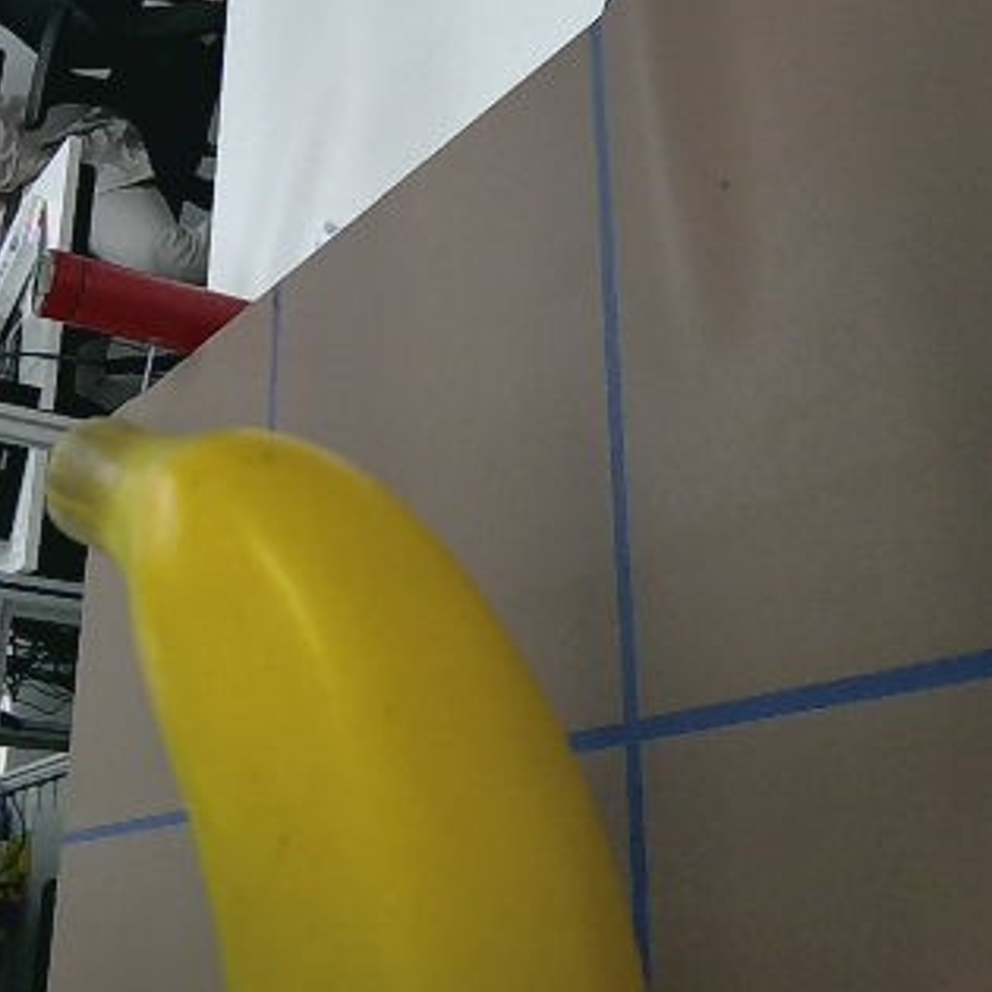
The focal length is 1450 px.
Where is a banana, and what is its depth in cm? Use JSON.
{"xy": [407, 867], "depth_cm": 13.1}
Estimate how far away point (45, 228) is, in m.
2.239
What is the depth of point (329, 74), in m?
1.414
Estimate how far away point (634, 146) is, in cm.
77.0
